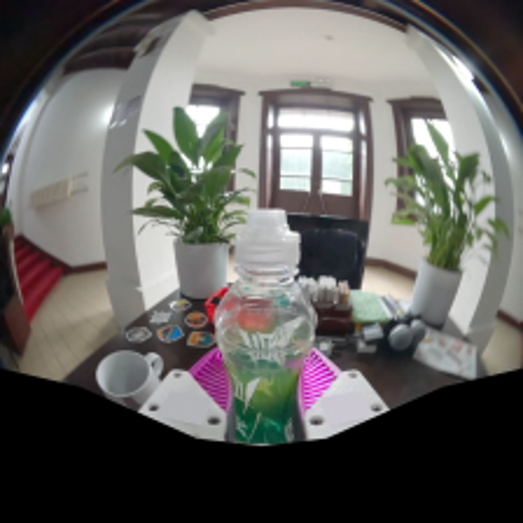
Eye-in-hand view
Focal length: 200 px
[request] In the camera's frame, with x right, y down, z forward, what is the (x, y, z) position of the white cup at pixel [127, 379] in cm?
[reply] (-18.9, 16.6, 19.7)
